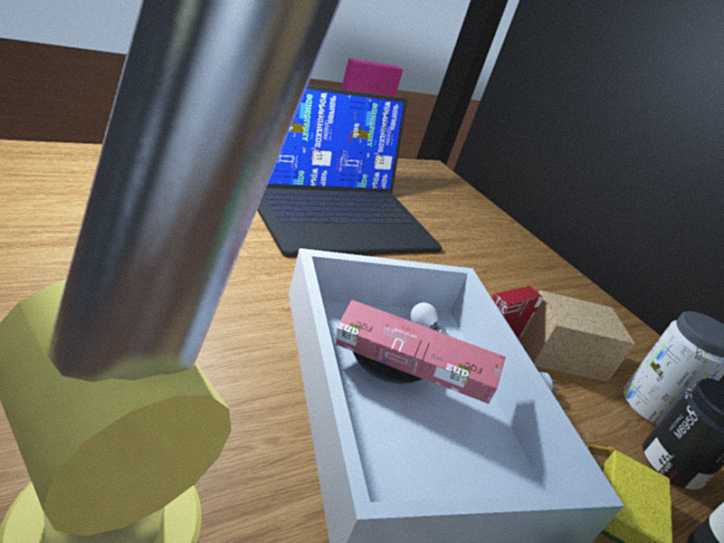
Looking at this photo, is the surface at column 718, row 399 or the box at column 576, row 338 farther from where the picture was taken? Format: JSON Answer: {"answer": "box at column 576, row 338"}
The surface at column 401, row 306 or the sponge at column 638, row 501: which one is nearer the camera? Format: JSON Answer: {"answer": "sponge at column 638, row 501"}
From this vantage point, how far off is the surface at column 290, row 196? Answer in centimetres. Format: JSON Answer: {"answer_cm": 97.1}
